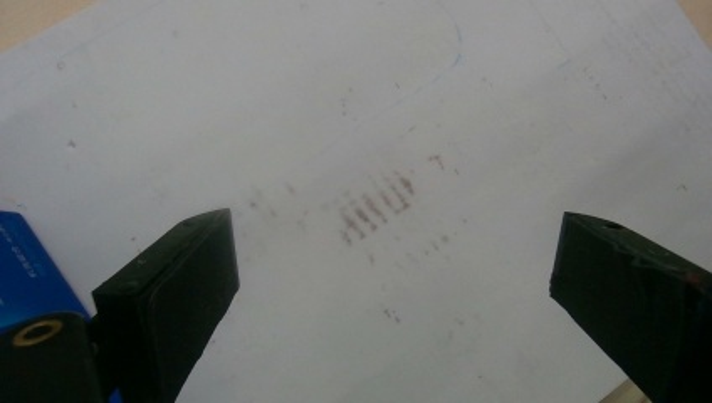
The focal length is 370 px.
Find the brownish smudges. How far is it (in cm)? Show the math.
Pixel: (375, 209)
Opposite edges: (343, 223), (410, 181)
Apparent span = √((410 − 343)² + (223 − 181)²) = 79 px
True span ≈ 6.5 cm
Depth = focal length × true span ÷ apparent span = 370 × 6.5 ÷ 79 = 30.4 cm
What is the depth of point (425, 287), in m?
0.296
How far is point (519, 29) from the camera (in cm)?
32.4
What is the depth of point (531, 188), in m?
0.311
